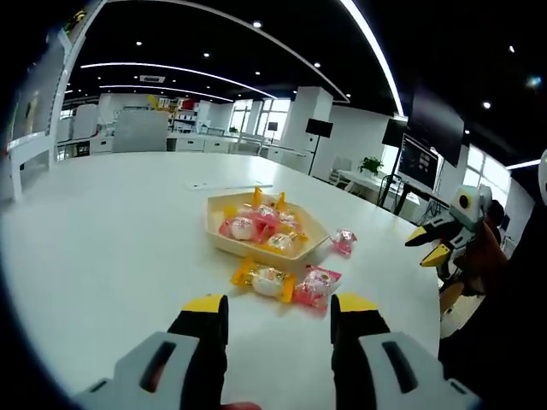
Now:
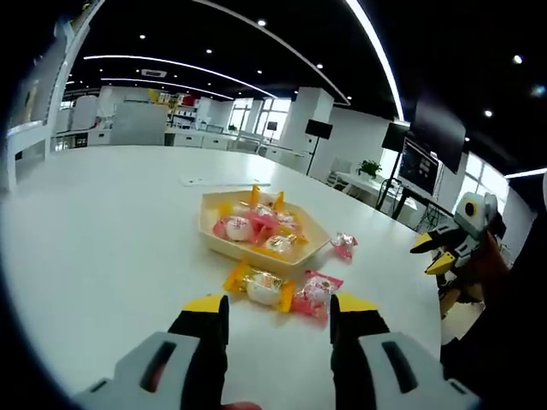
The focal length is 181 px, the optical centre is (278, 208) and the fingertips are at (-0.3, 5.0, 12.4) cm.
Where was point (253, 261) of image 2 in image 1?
[257, 257]
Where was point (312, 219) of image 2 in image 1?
[312, 218]
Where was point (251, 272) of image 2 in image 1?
[255, 267]
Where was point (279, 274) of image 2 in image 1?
[281, 268]
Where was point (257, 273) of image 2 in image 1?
[261, 268]
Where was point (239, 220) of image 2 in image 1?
[243, 221]
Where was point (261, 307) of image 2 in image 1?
[265, 298]
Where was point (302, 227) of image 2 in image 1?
[303, 225]
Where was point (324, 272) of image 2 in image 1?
[324, 266]
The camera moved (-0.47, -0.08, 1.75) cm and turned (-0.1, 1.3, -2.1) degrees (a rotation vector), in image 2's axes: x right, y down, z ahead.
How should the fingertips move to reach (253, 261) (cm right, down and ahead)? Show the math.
Match in image 1: (257, 257)
Lens distortion: small
Without the rotation = (257, 257) rotated by (0.1, -1.3, 2.1) degrees = (251, 256)
Disparity in y = 256 − 261 = -5 px, too small to triangulate
Depth ≈ 19.3 cm
Right of the camera ≈ -2.9 cm
Down from the camera ≈ 5.8 cm
Offset = (right, down, depth) − fingertips = (-2.9, 5.8, 19.3) − (-0.3, 5.0, 12.4) = (-2.6, 0.8, 6.9) cm
Would closing now pinch that exact spot? no
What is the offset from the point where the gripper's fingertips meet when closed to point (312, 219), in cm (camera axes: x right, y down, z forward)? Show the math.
Match in image 1: (312, 218)
Lens distortion: small
Without the rotation = (312, 218) rotated by (0.1, -1.3, 2.1) degrees = (307, 219)
Disparity in x = 307 − 312 = -5 px, too small to triangulate
Depth ≈ 32.1 cm
Right of the camera ≈ 6.0 cm
Down from the camera ≈ 2.1 cm
Offset = (right, down, depth) − fingertips = (6.0, 2.1, 32.1) − (-0.3, 5.0, 12.4) = (6.3, -2.9, 19.7) cm
Would closing now pinch that exact spot? no
